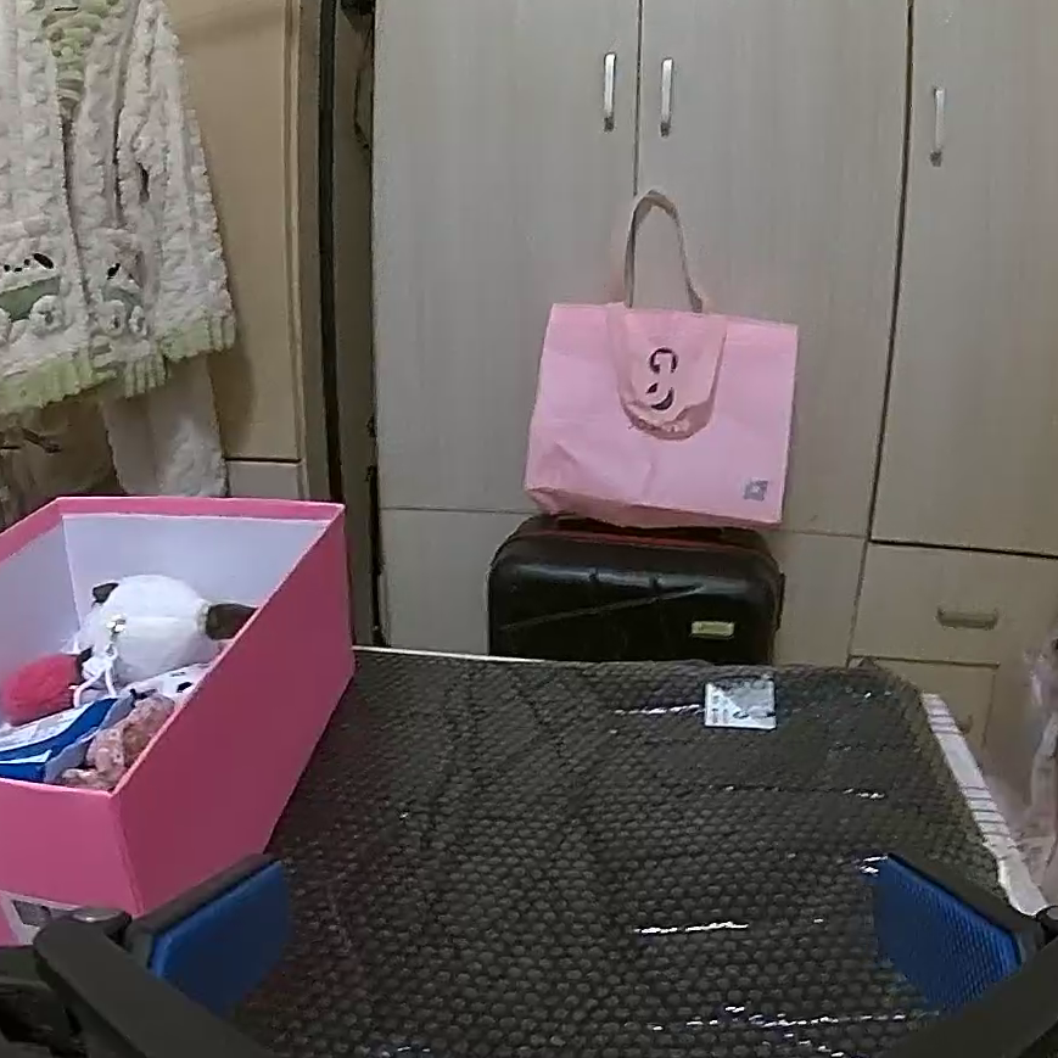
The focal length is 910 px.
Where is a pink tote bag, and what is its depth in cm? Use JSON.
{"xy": [656, 414], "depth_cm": 106.8}
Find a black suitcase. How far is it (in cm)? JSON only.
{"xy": [576, 589], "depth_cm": 107.2}
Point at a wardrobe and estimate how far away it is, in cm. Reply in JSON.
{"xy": [860, 40], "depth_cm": 92.2}
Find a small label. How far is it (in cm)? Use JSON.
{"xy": [738, 705], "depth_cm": 52.3}
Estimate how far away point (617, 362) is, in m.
1.073
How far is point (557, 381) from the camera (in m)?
1.082
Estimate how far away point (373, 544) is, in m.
1.405
